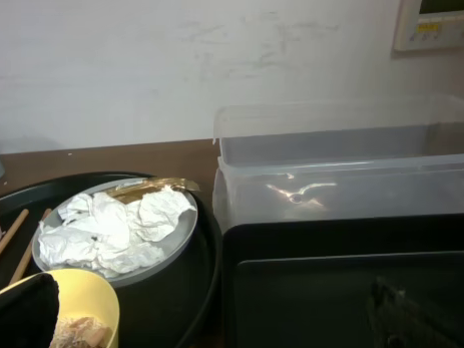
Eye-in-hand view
Where would you grab the yellow bowl at column 87, row 294, its right or left side, to pull it in toward the middle of the image?
right
To drag the yellow bowl at column 87, row 294 away from the centre of the photo, which way should it be pulled, right or left?
left
